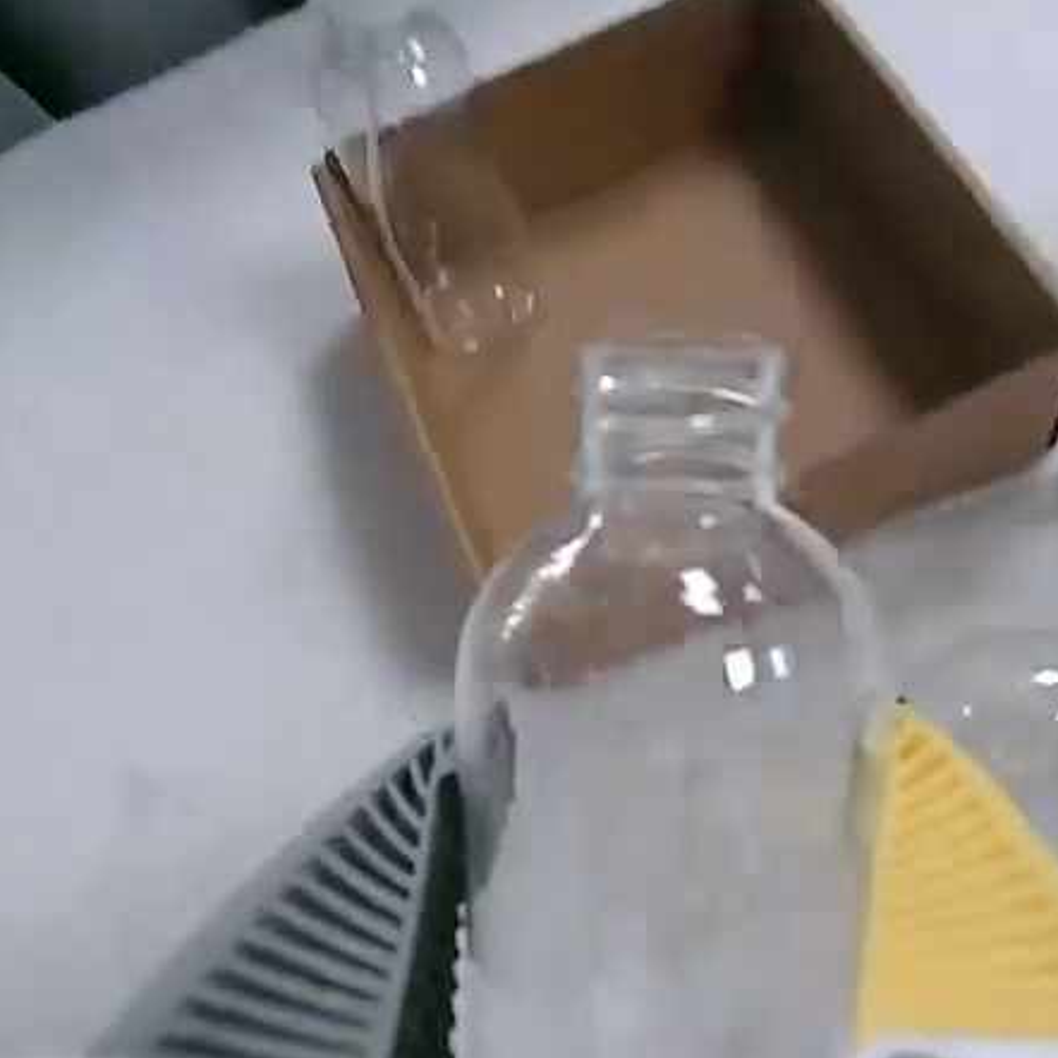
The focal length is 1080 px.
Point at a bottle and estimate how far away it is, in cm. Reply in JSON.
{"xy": [393, 63], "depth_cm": 24.8}
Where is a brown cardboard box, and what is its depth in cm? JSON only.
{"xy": [716, 163], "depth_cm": 33.0}
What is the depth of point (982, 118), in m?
0.324
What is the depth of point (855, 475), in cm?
25.2
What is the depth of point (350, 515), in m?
0.305
